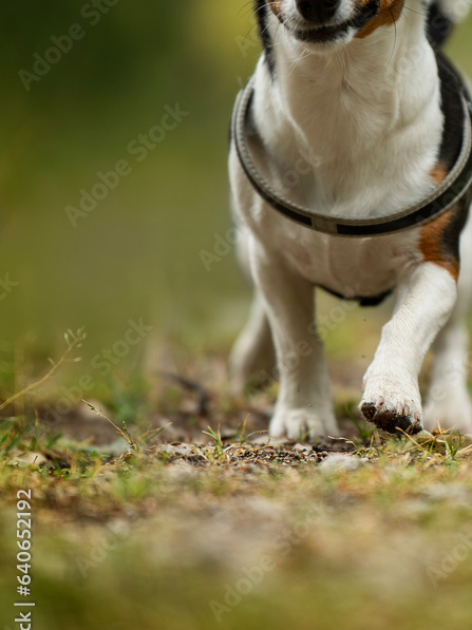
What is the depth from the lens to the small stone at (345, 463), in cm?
293.7
